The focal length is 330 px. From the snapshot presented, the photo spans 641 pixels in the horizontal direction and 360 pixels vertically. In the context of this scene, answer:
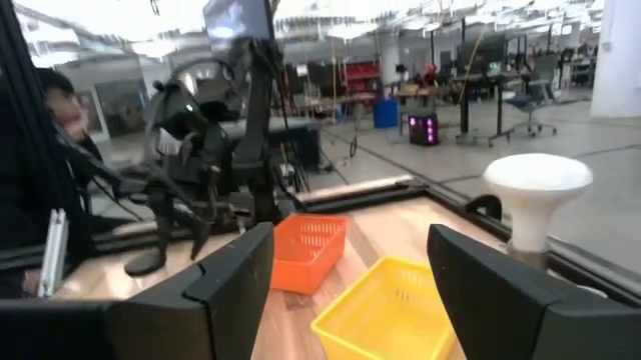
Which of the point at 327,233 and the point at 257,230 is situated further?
the point at 327,233

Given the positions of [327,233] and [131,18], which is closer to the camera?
[327,233]

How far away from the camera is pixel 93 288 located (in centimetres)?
52.4

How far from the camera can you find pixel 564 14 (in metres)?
4.49

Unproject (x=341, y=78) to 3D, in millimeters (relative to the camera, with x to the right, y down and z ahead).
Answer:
(277, -1408, 4413)

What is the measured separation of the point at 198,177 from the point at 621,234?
8.717 ft

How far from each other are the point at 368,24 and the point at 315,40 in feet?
2.48

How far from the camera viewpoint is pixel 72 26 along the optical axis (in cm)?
328.1

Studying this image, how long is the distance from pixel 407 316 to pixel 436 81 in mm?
4767

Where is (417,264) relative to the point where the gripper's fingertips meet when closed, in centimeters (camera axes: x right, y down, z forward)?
(10.3, 7.9, 27.4)

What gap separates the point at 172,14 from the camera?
355.9 centimetres

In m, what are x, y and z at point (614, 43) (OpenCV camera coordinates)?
(4.000, -1.888, 4.394)

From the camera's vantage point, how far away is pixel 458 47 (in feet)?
14.72

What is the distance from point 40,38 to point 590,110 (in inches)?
279.52

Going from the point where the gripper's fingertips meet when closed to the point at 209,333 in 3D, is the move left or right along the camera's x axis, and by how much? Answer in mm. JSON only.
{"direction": "left", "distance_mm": 31}

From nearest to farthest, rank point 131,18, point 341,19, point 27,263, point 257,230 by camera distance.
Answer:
point 257,230 → point 27,263 → point 131,18 → point 341,19

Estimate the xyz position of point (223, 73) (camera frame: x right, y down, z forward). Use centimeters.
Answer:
(-17.3, -19.4, 57.8)

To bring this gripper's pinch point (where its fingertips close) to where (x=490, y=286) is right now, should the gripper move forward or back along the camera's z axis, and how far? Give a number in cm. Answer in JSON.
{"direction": "back", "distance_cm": 3.6}

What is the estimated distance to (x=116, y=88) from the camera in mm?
3533

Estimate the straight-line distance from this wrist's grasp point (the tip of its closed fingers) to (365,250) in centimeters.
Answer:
45.6

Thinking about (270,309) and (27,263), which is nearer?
(270,309)

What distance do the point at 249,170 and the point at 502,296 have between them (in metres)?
0.58

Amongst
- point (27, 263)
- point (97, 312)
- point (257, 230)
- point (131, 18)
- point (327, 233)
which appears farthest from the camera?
point (131, 18)

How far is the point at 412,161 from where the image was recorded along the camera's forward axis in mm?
3897

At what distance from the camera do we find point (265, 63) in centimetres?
64.3

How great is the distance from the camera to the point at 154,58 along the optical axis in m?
3.58

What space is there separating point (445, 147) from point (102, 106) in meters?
4.18
